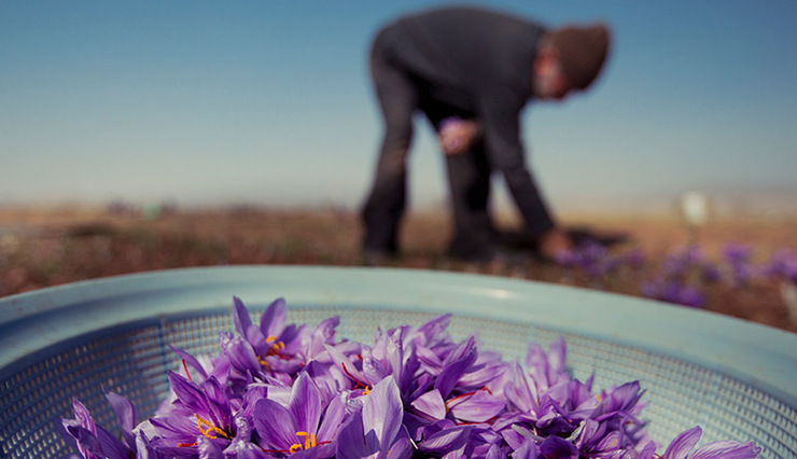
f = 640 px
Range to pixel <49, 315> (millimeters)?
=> 1082 millimeters
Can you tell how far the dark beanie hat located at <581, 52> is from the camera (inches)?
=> 97.6 inches
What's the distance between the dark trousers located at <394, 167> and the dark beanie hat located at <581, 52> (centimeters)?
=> 86.7 centimeters
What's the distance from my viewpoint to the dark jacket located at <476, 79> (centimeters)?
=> 262.4 centimeters
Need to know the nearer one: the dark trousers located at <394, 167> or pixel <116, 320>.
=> Pixel <116, 320>
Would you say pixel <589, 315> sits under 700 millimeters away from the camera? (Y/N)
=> N
